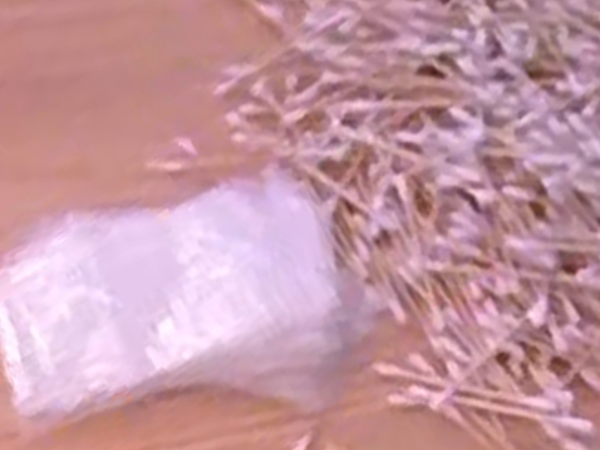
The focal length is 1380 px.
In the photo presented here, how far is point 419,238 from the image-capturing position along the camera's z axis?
1.847 feet

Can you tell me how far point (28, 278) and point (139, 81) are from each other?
126mm

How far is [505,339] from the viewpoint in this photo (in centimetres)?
54.1

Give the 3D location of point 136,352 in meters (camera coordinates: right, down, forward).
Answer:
(-0.061, 0.047, 0.510)

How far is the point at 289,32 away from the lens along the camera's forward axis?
0.628 metres

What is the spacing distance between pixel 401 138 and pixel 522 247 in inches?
2.78

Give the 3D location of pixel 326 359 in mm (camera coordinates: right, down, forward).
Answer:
(10, 51, 524)

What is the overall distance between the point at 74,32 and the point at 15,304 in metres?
0.162

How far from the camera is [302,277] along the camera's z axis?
53.0 centimetres

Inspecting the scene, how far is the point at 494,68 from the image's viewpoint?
23.41 inches

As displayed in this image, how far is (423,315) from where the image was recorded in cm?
54.9

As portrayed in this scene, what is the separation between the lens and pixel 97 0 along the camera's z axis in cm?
63.9

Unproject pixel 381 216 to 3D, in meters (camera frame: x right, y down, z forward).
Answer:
(0.033, -0.003, 0.568)

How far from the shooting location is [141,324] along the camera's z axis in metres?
0.514

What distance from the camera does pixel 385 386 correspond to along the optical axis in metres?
0.530

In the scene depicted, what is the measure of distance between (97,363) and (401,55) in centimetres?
19.6

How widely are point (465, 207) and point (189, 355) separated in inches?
5.18
